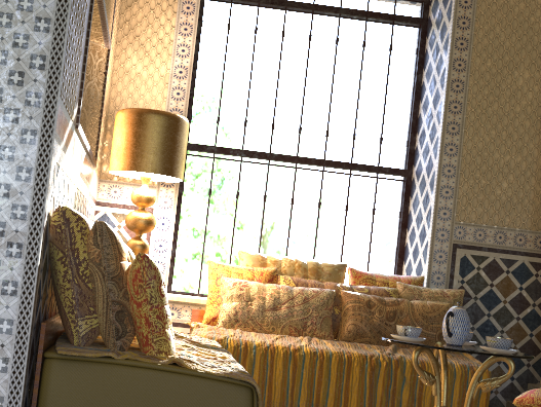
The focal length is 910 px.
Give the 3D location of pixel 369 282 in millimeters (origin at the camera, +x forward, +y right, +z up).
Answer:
(9776, 1043, -840)

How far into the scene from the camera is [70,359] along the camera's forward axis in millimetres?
4994

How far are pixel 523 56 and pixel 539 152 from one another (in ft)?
3.58

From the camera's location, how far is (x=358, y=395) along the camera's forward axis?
27.9 feet

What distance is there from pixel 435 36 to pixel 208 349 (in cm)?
570

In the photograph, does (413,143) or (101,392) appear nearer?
(101,392)

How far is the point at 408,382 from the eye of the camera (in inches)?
338

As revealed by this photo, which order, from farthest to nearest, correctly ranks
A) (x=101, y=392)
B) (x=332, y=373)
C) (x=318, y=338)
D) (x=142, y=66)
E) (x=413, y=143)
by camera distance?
(x=413, y=143)
(x=142, y=66)
(x=318, y=338)
(x=332, y=373)
(x=101, y=392)

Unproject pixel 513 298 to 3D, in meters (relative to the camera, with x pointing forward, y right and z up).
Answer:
(10.19, 2.66, -1.05)

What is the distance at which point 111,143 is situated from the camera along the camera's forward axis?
970 centimetres

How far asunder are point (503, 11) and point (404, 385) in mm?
4452

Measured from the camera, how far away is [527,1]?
10.5 meters

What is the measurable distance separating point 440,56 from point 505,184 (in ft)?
5.38

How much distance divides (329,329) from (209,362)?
3761 mm

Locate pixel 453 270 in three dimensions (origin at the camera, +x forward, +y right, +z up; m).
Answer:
(10.12, 1.99, -0.74)

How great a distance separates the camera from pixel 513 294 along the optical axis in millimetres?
10189

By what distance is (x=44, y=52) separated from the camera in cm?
471

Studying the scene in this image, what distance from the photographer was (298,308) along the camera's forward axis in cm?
904

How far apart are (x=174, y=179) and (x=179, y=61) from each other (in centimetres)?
144

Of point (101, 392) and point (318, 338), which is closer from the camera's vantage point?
point (101, 392)

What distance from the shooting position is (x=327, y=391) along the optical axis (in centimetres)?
847

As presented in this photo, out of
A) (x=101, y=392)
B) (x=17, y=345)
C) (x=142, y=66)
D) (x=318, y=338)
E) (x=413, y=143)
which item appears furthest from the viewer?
(x=413, y=143)
